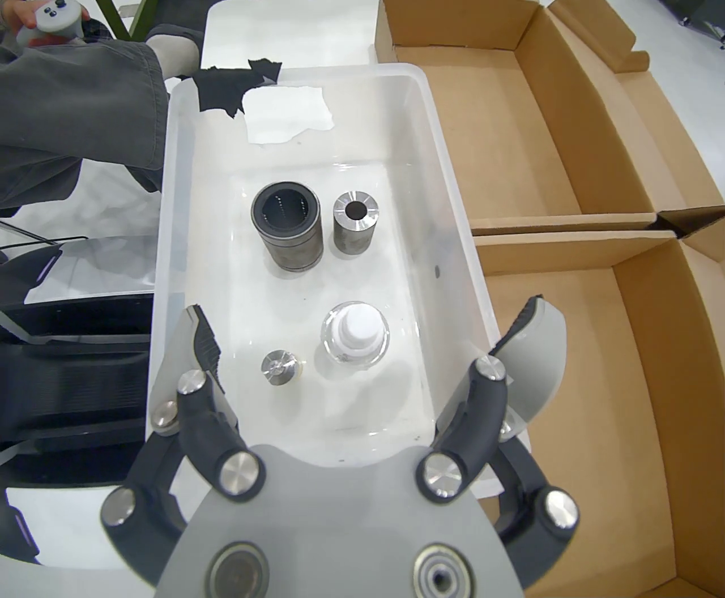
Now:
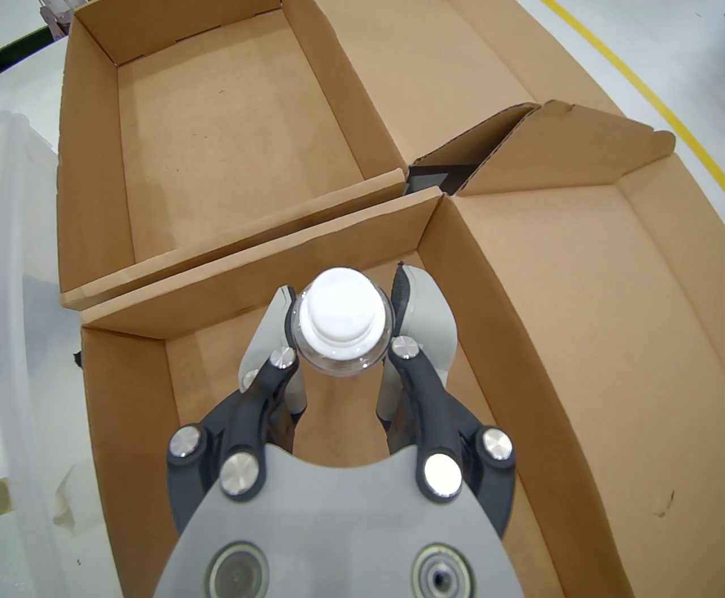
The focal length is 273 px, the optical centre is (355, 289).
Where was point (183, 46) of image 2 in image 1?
[435, 51]
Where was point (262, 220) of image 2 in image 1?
[576, 217]
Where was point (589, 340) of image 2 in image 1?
out of view
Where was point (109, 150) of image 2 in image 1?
hidden
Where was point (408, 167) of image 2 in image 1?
[656, 214]
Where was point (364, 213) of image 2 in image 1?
[638, 234]
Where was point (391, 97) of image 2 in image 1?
[639, 164]
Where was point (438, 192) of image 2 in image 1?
[671, 235]
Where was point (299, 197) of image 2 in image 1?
[533, 204]
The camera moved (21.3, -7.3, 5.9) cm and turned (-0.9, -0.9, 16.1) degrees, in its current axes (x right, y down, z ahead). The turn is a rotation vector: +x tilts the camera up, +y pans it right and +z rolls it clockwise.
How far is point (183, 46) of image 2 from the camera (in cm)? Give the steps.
Match in image 1: (435, 51)
Lens distortion: too large to triangulate
Estimated depth ~ 28.1 cm
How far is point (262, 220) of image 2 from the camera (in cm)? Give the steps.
Match in image 1: (576, 217)
Lens distortion: too large to triangulate
Estimated depth ~ 14.9 cm
